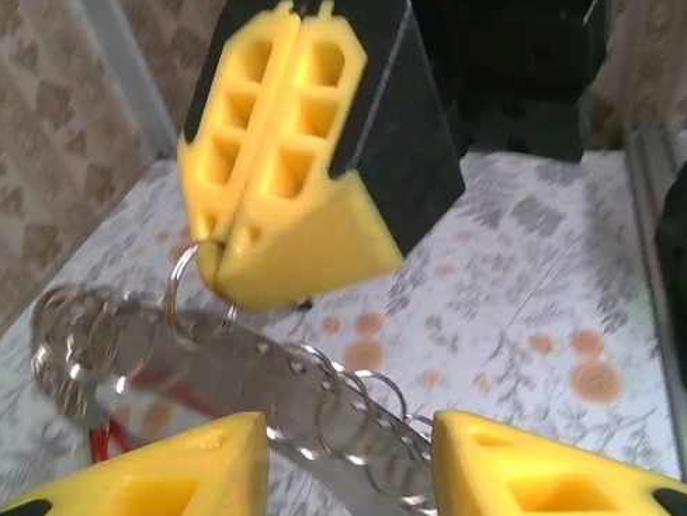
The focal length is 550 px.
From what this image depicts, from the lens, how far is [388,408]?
0.479 m

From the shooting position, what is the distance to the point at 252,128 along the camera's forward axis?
117mm

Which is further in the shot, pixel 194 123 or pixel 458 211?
pixel 458 211

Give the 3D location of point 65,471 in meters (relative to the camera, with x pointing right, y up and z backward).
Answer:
(-0.252, -0.193, -0.496)

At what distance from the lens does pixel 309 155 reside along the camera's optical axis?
11.0 cm

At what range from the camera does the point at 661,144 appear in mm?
674

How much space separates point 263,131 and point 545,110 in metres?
0.070

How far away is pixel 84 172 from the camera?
32.17 inches

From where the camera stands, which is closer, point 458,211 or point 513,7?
point 513,7

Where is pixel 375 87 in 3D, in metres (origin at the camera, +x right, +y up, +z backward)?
(0.006, 0.032, -0.103)

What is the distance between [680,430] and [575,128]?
384 mm

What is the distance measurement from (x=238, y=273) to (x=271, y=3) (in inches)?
2.42

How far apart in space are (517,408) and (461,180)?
1.196 ft

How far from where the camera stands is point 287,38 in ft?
0.379

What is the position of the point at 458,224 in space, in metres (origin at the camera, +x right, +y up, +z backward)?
(0.134, 0.040, -0.640)

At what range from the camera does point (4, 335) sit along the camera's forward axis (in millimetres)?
653

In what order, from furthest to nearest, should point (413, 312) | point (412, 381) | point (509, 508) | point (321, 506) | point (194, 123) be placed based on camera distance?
point (413, 312), point (412, 381), point (321, 506), point (194, 123), point (509, 508)

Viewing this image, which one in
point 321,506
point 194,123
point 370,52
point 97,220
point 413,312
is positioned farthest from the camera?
point 97,220

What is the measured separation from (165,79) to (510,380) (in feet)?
2.323

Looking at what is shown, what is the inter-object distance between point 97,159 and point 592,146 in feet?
2.398

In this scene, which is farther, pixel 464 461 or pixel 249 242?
pixel 249 242

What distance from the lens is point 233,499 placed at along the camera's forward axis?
70mm

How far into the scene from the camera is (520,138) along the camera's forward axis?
0.479 feet
